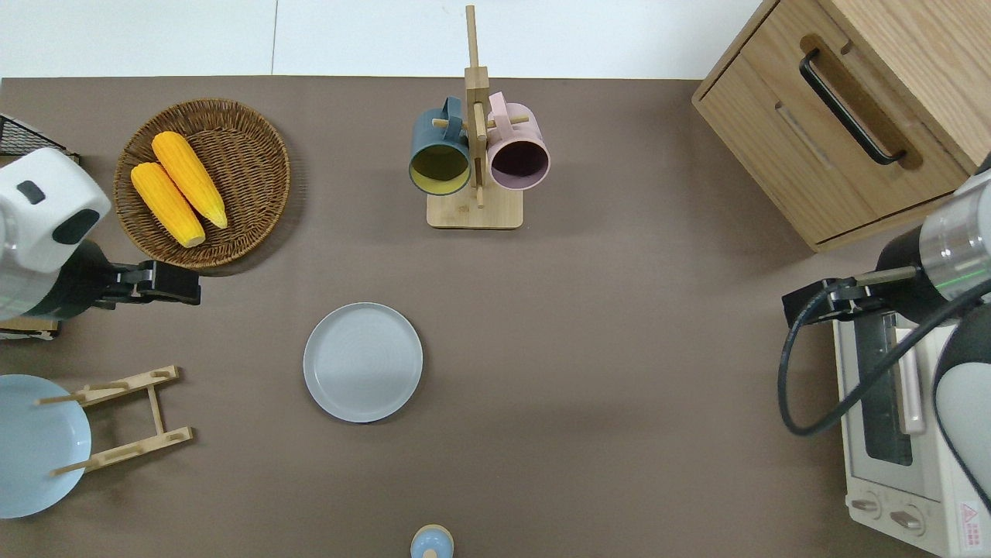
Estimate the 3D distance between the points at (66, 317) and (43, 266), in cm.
8.0
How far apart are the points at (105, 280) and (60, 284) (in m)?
0.042
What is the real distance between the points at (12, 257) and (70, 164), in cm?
8.0
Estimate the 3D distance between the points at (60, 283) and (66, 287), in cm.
0.8
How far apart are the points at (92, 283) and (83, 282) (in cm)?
0.9
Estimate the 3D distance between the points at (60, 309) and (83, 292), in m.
0.020
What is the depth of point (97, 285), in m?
0.444
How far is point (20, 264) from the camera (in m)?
0.365
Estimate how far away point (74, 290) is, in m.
0.424
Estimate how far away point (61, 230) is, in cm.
38.0
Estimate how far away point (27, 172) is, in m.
0.384
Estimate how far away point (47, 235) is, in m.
0.374
